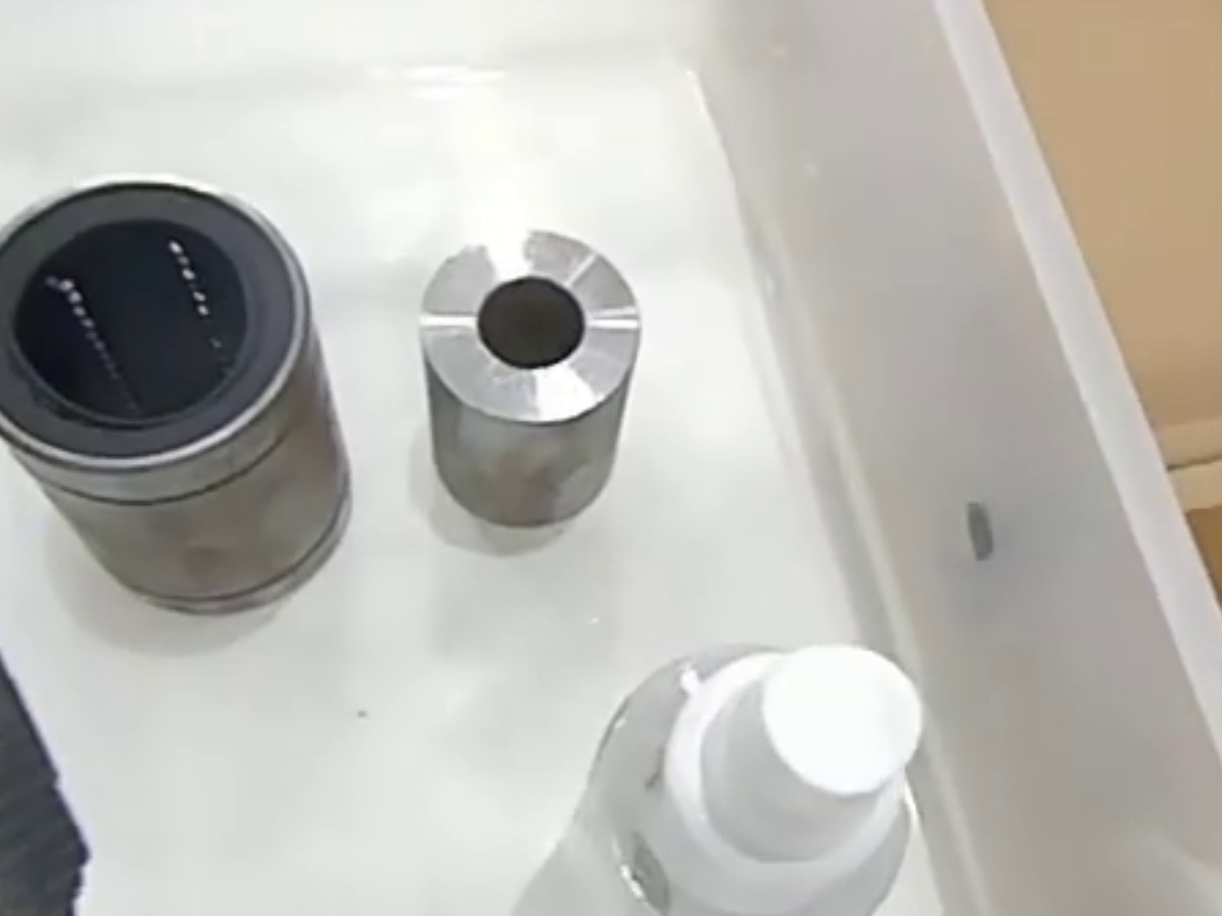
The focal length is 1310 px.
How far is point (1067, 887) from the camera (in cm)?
21.5
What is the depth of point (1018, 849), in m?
0.230
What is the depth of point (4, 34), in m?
0.259
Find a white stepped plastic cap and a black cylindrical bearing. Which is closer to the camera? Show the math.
White stepped plastic cap: pixel (805, 761), depth: about 11.6 cm
Black cylindrical bearing: pixel (135, 329), depth: about 22.0 cm
Comparison: 11.6 < 22.0
Answer: white stepped plastic cap
